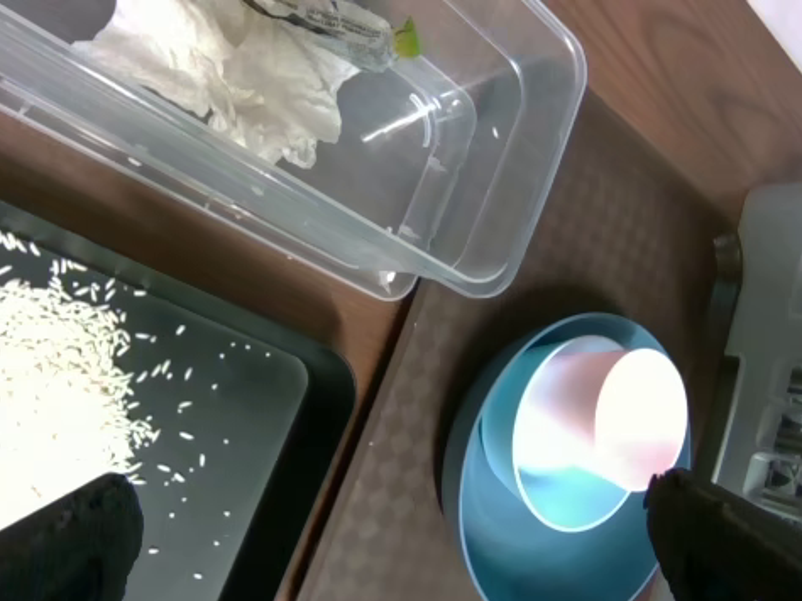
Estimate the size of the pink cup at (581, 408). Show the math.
Actual size ~ 9.3 cm
Edges: (522, 397), (685, 429)
Size in the image = sqrt((685 - 522)**2 + (429 - 397)**2) = 166 px
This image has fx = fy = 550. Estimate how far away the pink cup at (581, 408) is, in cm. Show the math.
Distance = focal length * actual size / size in the image = 550 * 9.3 / 166 = 30.8 cm
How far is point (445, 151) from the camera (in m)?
0.33
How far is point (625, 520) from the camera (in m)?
0.40
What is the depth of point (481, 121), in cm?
31.3
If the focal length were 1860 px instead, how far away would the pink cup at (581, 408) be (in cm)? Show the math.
Distance = focal length * actual size / size in the image = 1860 * 9.3 / 166 = 104.2 cm
